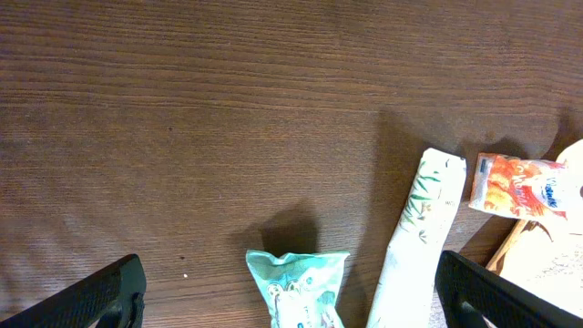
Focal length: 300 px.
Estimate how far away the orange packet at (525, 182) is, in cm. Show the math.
True size ≈ 5.2 cm
Edge pixels: (521, 218), (529, 160)
Size in the image = √((529 − 521)² + (218 − 160)²) = 59 px
Depth = focal length × true size ÷ size in the image = 300 × 5.2 ÷ 59 = 26.4 cm
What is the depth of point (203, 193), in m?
0.24
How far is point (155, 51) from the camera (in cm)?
21.6
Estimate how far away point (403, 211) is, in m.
0.26
